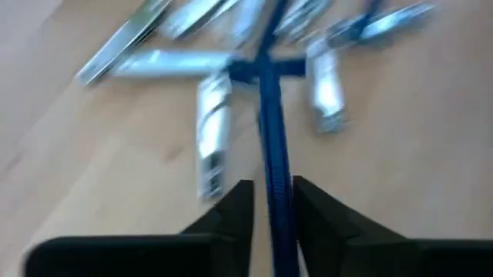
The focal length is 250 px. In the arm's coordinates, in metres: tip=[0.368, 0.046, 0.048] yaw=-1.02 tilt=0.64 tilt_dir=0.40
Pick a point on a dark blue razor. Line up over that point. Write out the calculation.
Dark blue razor: pixel (271, 131)
Spot straight below the gripper: (271, 184)
Offset right in the picture ≈ 0.001 m
Offset up in the picture ≈ 0.024 m
Picture right, in the arm's axes = (cos(yaw), sin(yaw)) = (cos(-1.02), sin(-1.02)) = (0.523, -0.852)
Picture up, in the arm's axes = (-sin(yaw), cos(yaw)) = (0.852, 0.523)
Move = offset right * picture right + offset up * picture up = 0.001 * (0.523, -0.852) + 0.024 * (0.852, 0.523) = (0.021, 0.012) m
Goal = tip + move = (0.368, 0.046) + (0.021, 0.012) = (0.389, 0.058) m
Distance to move = sqrt(0.021^2 + 0.012^2) = 0.024 m
Lined up to begin with (within 0.02 m)? 0.024 >= 0.02, so no
